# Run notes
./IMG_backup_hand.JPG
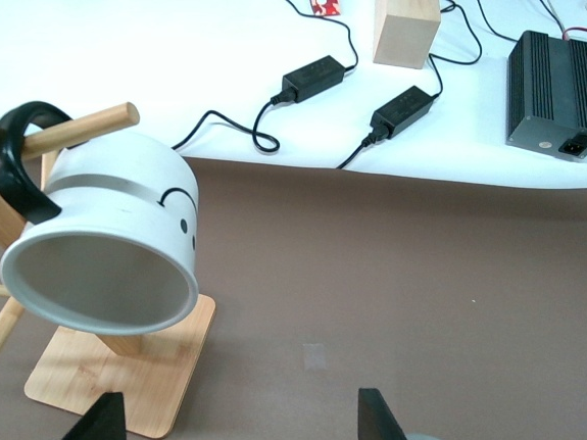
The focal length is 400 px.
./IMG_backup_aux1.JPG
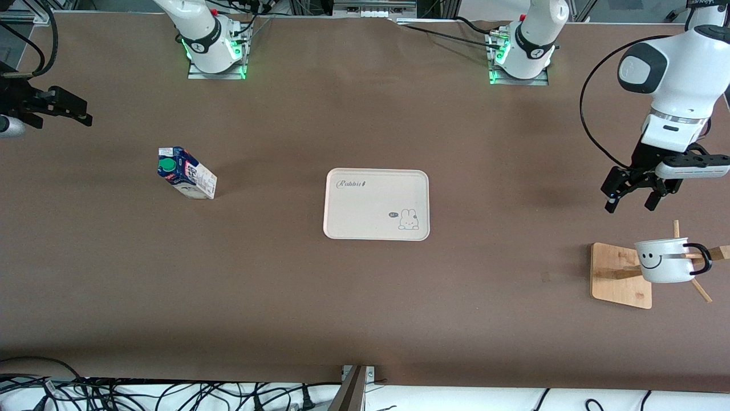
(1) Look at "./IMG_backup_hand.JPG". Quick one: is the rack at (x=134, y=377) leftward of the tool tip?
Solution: yes
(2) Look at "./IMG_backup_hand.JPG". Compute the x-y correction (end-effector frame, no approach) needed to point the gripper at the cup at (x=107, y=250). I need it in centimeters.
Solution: 8.9 to the left and 5.4 up
